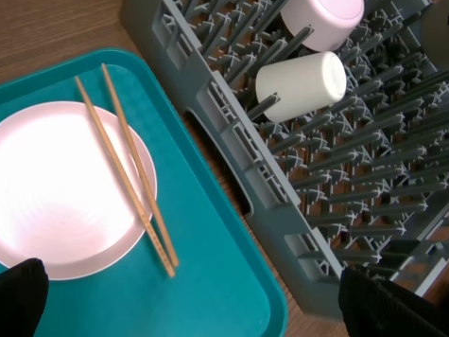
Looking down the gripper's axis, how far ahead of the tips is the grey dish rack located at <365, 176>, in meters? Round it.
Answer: 0.31 m ahead.
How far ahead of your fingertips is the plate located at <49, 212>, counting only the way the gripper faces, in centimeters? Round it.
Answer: The plate located at <49, 212>: 20 cm.
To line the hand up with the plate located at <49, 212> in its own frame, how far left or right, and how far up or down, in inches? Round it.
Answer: The in-plane displacement from the gripper axis to the plate located at <49, 212> amounts to 6 in to the left and 4 in down.
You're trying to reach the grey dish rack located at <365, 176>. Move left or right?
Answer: Easy: right.
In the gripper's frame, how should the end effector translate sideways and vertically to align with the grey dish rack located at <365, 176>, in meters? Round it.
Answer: The gripper should go 0.24 m to the right and 0.13 m down.
